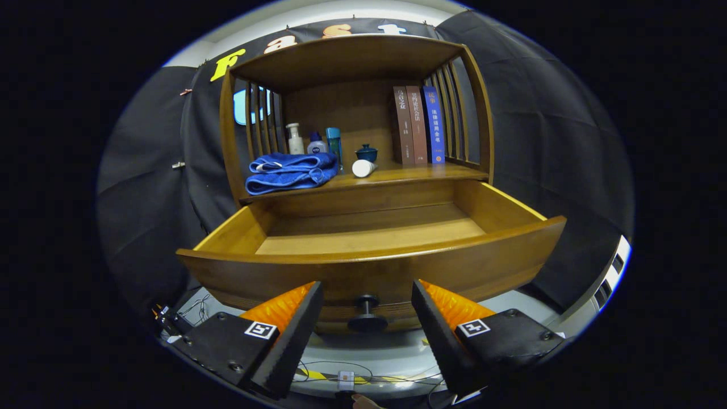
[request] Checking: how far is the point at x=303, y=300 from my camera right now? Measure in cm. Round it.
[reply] 11 centimeters
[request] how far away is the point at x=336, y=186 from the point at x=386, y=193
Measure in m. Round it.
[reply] 0.16 meters
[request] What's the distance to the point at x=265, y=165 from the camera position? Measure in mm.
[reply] 338 millimeters
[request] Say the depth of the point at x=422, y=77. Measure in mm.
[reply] 496 millimeters
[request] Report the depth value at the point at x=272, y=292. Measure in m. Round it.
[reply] 0.16 meters
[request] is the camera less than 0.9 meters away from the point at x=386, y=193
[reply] yes
